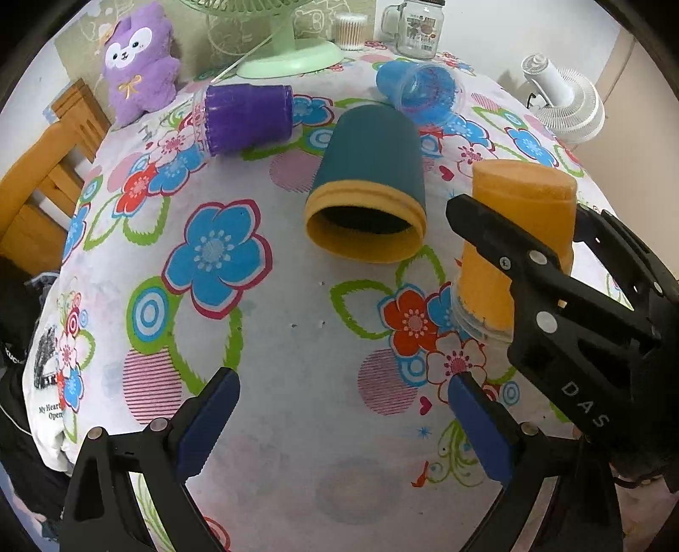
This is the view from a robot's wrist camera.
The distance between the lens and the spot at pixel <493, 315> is 111 mm.
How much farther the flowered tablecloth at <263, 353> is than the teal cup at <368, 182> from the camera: 30 mm.
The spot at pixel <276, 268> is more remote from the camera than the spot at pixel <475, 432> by 82 mm.
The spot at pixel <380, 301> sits 156 mm from the camera.
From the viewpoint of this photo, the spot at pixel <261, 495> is 115 mm away.
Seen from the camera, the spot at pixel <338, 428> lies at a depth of 131 mm.
